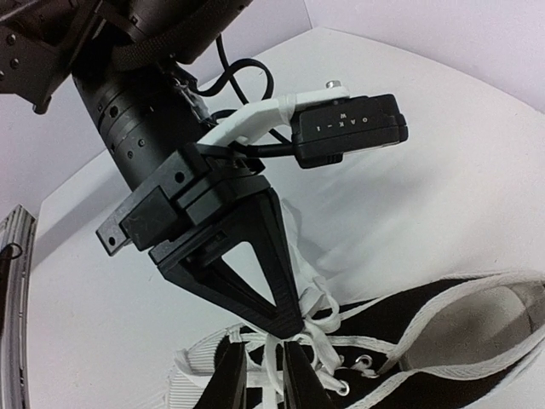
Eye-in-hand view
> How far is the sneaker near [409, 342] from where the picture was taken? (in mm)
Maybe 117 mm.
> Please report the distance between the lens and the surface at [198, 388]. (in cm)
Roughly 15.4 cm.
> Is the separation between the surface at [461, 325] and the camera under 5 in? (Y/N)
N.
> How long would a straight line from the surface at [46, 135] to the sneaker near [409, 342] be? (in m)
0.613 m or so.
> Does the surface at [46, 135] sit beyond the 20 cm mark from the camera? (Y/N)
Y.
